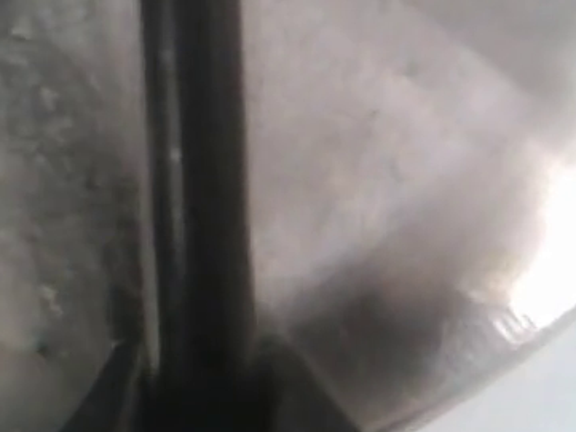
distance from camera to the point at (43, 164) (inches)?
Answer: 4.6 inches.
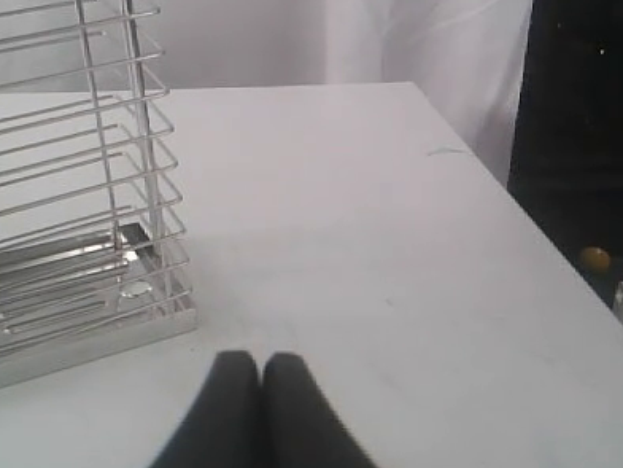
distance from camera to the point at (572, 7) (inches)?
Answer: 65.2 inches.
